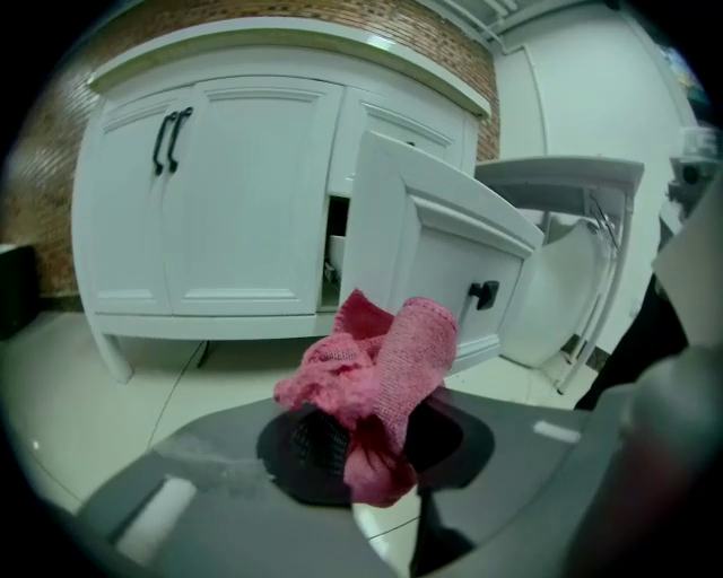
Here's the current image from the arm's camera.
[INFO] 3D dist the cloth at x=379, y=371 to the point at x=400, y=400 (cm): 1.4
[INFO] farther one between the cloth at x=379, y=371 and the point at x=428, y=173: point at x=428, y=173
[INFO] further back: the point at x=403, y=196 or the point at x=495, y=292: point at x=495, y=292
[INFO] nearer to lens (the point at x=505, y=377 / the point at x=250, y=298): point at x=250, y=298
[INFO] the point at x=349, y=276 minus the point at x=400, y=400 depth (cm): 4.0
